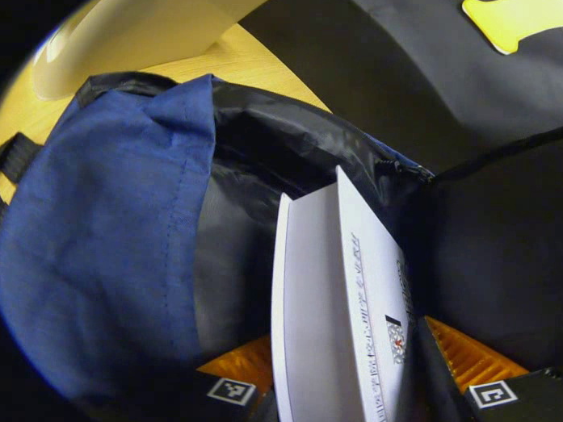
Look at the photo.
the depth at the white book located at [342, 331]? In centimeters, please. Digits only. 6.8
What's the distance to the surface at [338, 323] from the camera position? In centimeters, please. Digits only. 7.0
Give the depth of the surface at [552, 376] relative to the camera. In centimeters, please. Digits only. 2.6
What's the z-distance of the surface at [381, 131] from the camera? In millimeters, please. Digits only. 415
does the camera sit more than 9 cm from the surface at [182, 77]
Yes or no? Yes
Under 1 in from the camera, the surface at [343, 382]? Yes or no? No
